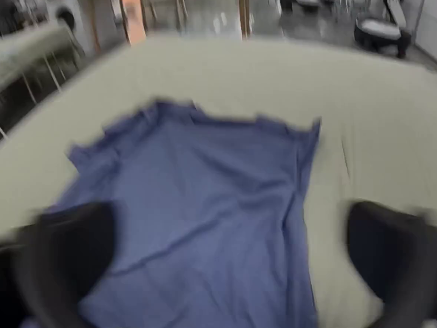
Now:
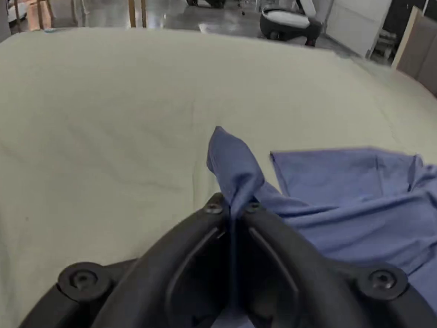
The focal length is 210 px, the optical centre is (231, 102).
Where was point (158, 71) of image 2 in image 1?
[303, 79]
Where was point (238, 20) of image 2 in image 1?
[331, 27]
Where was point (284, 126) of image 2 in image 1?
[394, 125]
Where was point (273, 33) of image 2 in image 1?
[366, 42]
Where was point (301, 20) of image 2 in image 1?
[392, 31]
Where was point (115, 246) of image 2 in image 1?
[308, 186]
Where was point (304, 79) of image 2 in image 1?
[404, 92]
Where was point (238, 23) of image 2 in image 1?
[331, 30]
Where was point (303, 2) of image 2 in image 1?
[394, 13]
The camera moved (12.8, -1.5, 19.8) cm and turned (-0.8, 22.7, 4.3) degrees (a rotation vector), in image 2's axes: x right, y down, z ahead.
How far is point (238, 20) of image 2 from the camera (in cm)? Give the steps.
Match in image 1: (331, 27)
Lens distortion: too large to triangulate
Depth by eye ≈ 289.9 cm
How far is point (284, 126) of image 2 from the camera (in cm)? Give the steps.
Match in image 1: (394, 125)
Lens distortion: too large to triangulate
Depth by eye ≈ 38.7 cm
